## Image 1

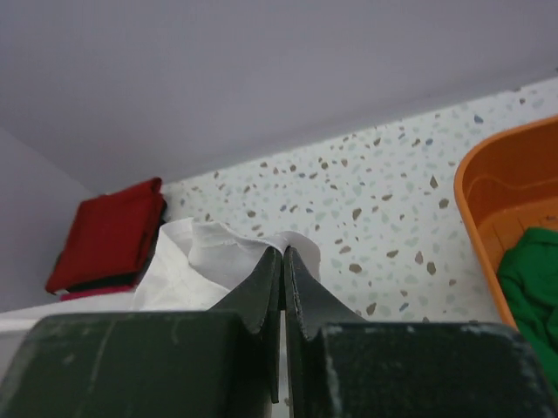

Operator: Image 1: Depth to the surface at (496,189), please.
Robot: Approximately 43.6cm.
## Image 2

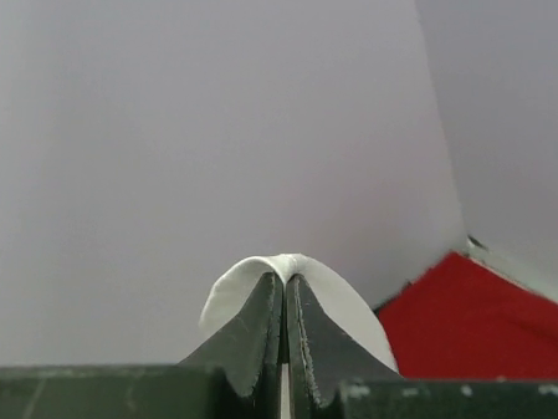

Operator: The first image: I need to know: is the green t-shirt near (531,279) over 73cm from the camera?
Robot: No.
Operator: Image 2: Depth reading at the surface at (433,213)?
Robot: Approximately 79.9cm.
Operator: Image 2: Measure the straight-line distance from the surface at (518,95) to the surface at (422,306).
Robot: 30.5cm
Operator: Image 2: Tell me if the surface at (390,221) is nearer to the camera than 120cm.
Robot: Yes.
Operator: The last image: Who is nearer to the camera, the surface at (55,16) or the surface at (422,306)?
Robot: It's the surface at (55,16).
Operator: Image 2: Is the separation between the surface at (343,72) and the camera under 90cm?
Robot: Yes.
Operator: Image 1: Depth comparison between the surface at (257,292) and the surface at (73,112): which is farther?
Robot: Farther: the surface at (73,112)
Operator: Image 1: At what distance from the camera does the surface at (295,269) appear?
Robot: Looks like 11.2cm.
